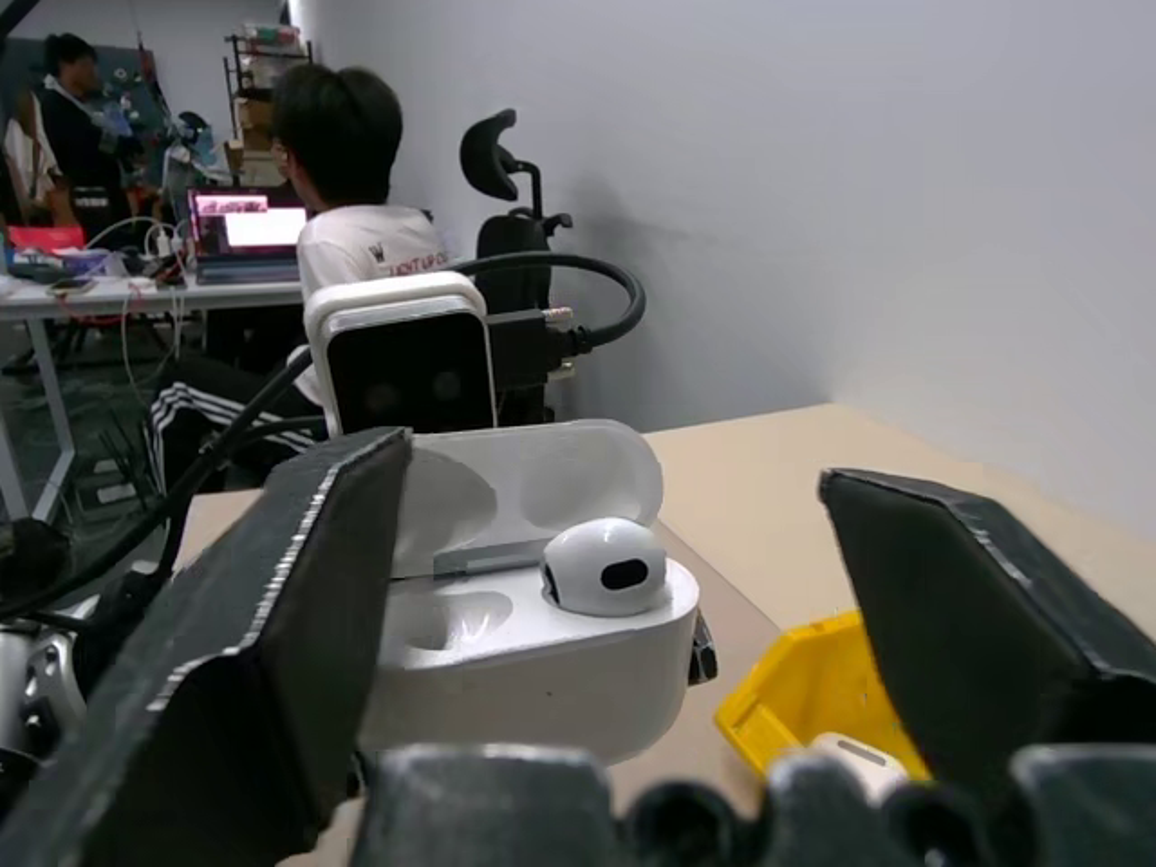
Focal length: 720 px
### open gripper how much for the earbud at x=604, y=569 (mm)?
Approx. 20 millimetres.

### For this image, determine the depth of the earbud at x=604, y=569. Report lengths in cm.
Approx. 11.1 centimetres.

